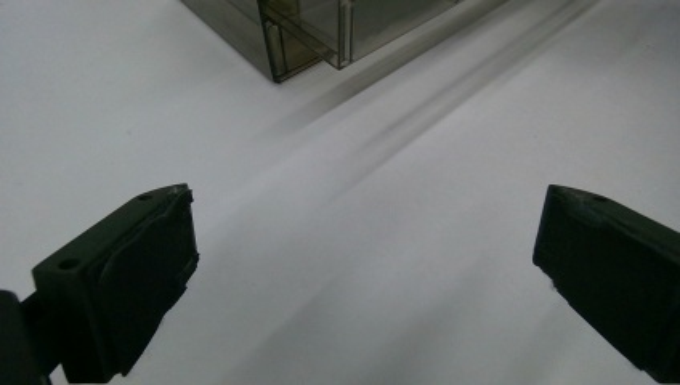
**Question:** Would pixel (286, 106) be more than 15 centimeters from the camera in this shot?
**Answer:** yes

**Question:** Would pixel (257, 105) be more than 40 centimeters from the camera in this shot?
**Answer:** no

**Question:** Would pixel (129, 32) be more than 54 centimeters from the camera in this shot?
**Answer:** no

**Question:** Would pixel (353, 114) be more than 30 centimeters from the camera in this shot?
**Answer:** no

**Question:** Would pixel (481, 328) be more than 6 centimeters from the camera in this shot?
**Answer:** yes

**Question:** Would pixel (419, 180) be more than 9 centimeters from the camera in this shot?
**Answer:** yes

